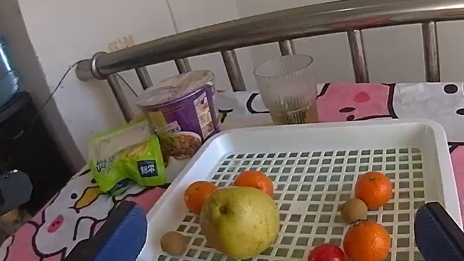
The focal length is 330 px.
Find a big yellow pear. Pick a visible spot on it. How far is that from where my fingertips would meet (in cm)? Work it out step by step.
Where the fingertips would meet: pixel (279, 201), depth ≈ 12.9 cm
Big yellow pear: pixel (239, 220), depth ≈ 25.6 cm
Ahead = object depth − fingertip depth = 25.6 − 12.9 = 12.7 cm
Right of the fingertips ≈ -3.1 cm
Down from the fingertips ≈ 5.2 cm
Total distance = √(ahead² + right² + down²) = √(12.7² + (-3.1)² + 5.2²) = 14.1 cm
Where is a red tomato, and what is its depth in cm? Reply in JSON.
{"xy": [326, 259], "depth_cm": 24.1}
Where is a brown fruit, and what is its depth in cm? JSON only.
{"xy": [352, 212], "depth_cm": 28.9}
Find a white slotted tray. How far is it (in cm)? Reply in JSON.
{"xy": [313, 164], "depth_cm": 40.1}
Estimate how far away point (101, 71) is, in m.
0.869
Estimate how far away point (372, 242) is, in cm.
23.5
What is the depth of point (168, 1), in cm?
131.4
